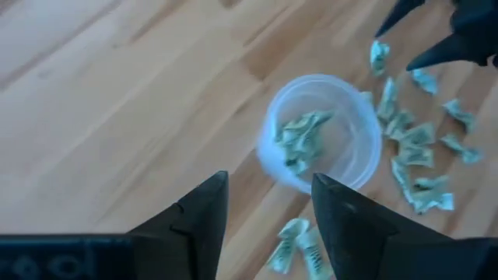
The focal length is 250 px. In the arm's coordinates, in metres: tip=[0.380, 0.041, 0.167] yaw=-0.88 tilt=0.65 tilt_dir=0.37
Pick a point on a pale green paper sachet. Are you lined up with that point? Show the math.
Pale green paper sachet: pixel (278, 261)
Going straight down, the gripper lands at: (223, 201)
Error right in the image ≈ 0.057 m
Error up in the image ≈ -0.061 m
Image right, in the arm's axes = (cos(yaw), sin(yaw)) = (cos(-0.88), sin(-0.88)) = (0.637, -0.771)
Image up, in the arm's axes = (-sin(yaw), cos(yaw)) = (0.771, 0.637)
Move = error right × image right + error up × image up = 0.057 × (0.637, -0.771) + (-0.061) × (0.771, 0.637) = (-0.011, -0.083) m
New position = tip + move = (0.380, 0.041) + (-0.011, -0.083) = (0.369, -0.042) m
Distance to move = √((-0.011)² + (-0.083)²) = 0.084 m
Lined up (within 0.02 m)? 0.084 ≥ 0.02, so no
